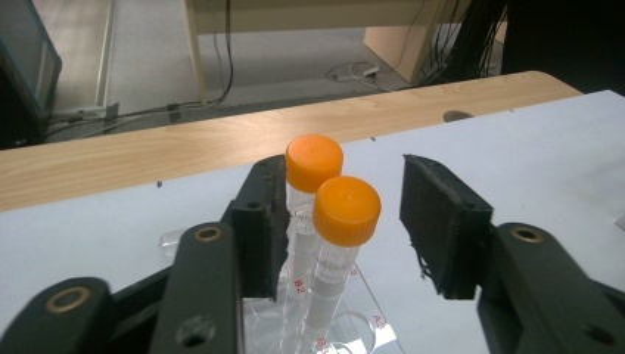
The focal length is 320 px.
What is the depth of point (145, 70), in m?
1.678
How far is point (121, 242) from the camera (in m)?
0.214
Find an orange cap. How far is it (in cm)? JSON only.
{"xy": [348, 205], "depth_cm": 9.6}
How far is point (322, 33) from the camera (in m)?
2.247
